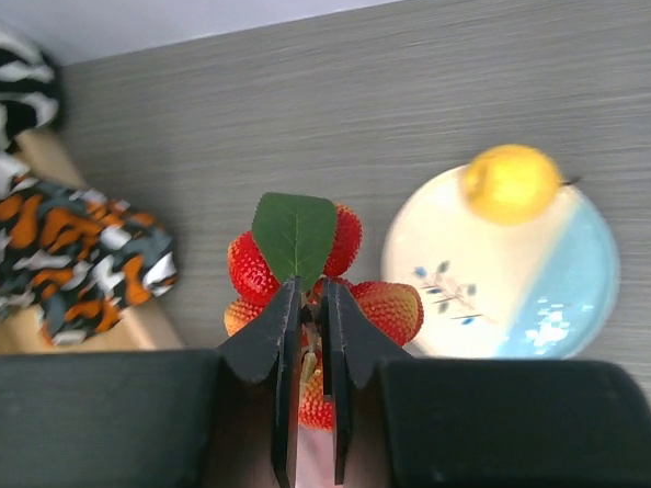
Where in the image can you see a pale blue plate? (Use None if it's out of view.) Answer: [521, 295]
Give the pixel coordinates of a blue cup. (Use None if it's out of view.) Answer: None
checking depth order, the green leaf seen at [294, 235] or pixel [297, 42] nearer the camera? (Use None if it's out of view.) Answer: The green leaf seen at [294, 235].
Find a yellow lemon-like fruit and give the pixel. (Use None if it's out of view.) Answer: [510, 182]
